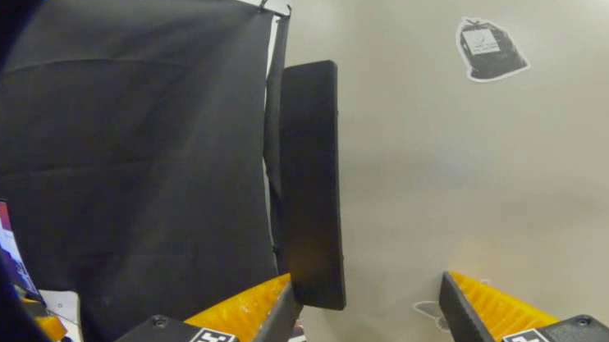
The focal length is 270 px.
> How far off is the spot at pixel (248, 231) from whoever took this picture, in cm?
It's about 76.3 cm away.
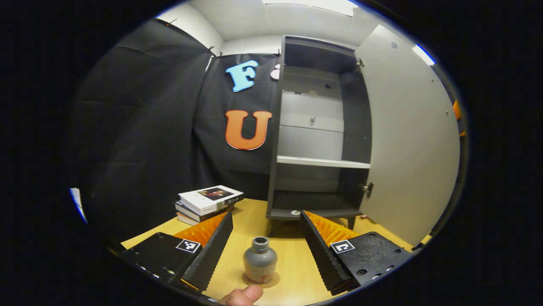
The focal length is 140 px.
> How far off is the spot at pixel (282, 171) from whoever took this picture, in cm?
It's about 64.3 cm away.
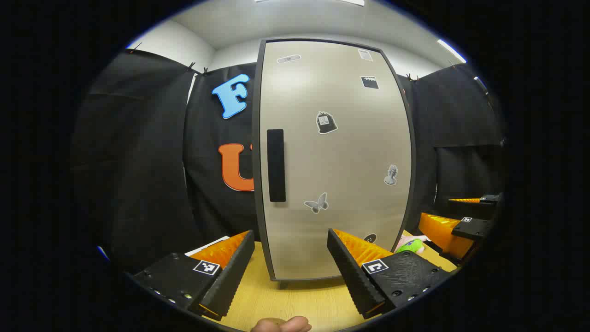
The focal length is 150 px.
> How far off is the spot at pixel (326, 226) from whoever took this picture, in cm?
It's about 28.9 cm away.
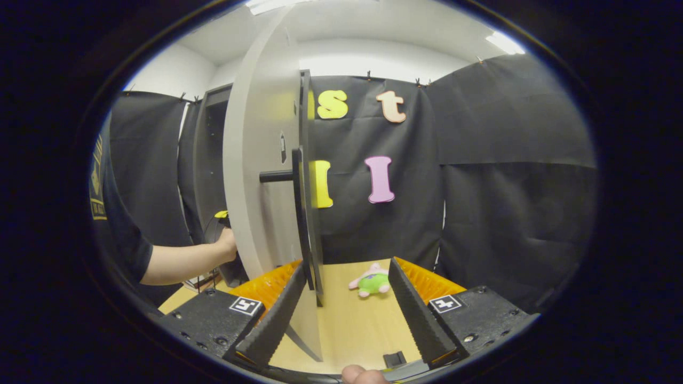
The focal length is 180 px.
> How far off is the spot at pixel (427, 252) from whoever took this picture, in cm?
It's about 102.8 cm away.
